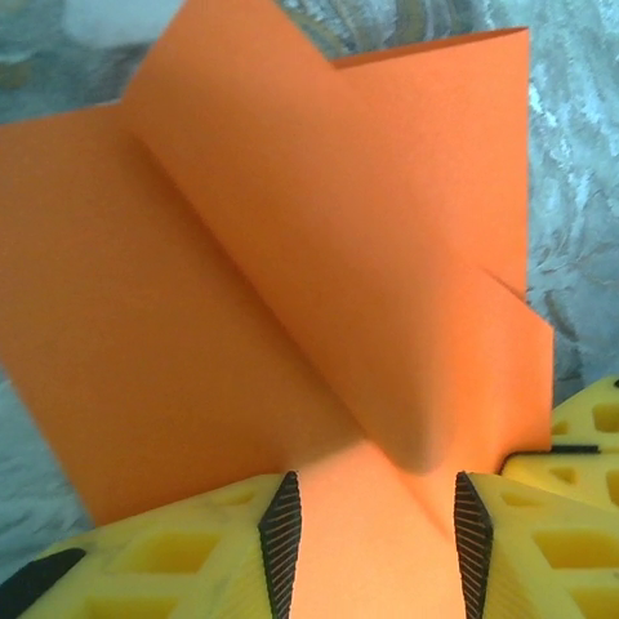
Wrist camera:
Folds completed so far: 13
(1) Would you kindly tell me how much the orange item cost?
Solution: I'm sorry, but I can't tell its price from the photo.
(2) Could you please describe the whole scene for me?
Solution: A folded, sheet-like orange item lies on a mottled grey surface with a patchy, marbled look. Yellow gripper fingers with black ridged tips reach in from the bottom of the view, one on each side.
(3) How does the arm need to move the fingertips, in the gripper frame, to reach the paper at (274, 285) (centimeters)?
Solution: 1.6 centimetres to the left, then 4.1 centimetres up, then 0.3 centimetres forward.
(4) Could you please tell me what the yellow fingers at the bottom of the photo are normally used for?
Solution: Gripping and picking up objects.
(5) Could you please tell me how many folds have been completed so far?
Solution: 13 folds.
